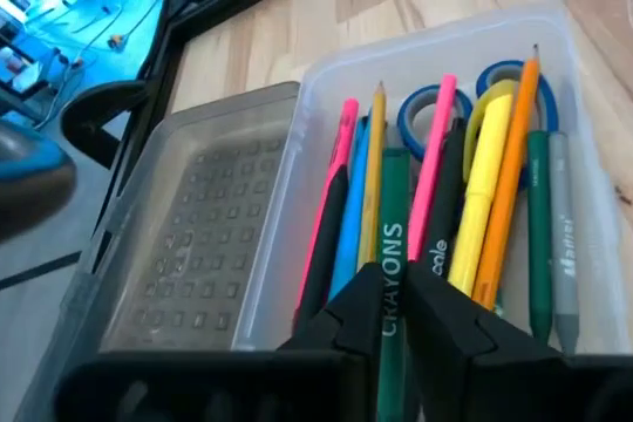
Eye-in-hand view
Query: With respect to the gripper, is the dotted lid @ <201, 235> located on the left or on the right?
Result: Left.
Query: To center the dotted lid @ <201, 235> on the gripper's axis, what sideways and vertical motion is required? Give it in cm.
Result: 11.2 cm to the left, 3.8 cm down.
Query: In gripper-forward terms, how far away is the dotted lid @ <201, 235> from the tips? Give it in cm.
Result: 12.4 cm.
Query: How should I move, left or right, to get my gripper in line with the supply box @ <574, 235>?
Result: Right.
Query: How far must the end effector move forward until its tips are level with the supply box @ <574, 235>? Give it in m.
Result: 0.044 m.
